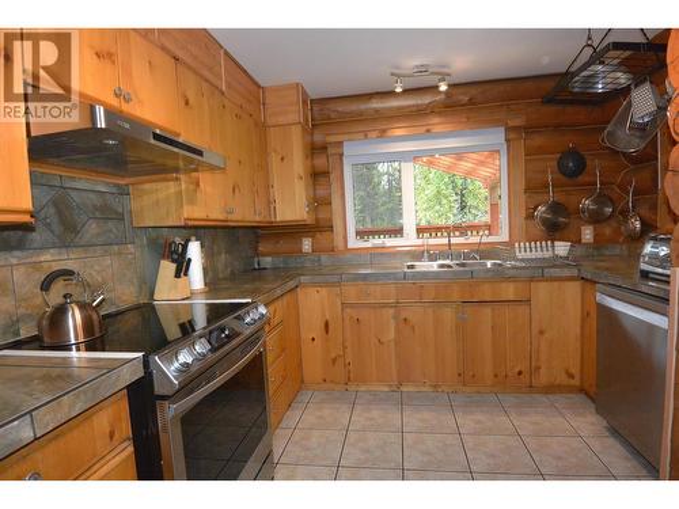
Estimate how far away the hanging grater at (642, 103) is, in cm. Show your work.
Edge pixels: (644, 80), (645, 126)
Real span ≈ 25.1 cm
Span in pixels = sqrt((645 - 644)^2 + (126 - 80)^2) = 46 px
Focal length ≈ 360 px
Distance = focal length * real span / span in pixels = 360 * 25.1 / 46 = 196.4 cm
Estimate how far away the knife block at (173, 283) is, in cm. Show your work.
Edge pixels: (167, 259), (167, 301)
Real span ≈ 22.1 cm
Span in pixels = 301 - 259 = 42 px
Distance = focal length * real span / span in pixels = 360 * 22.1 / 42 = 189.4 cm
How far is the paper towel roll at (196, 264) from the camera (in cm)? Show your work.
Edge pixels: (193, 237), (197, 291)
Real span ≈ 32.5 cm
Span in pixels = sqrt((197 - 193)^2 + (291 - 237)^2) = 54 px
Distance = focal length * real span / span in pixels = 360 * 32.5 / 54 = 216.7 cm
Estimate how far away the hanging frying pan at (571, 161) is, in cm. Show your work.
Edge pixels: (582, 152), (560, 174)
Real span ≈ 24.1 cm
Span in pixels = sqrt((582 - 560)^2 + (174 - 152)^2) = 31 px
Distance = focal length * real span / span in pixels = 360 * 24.1 / 31 = 279.9 cm
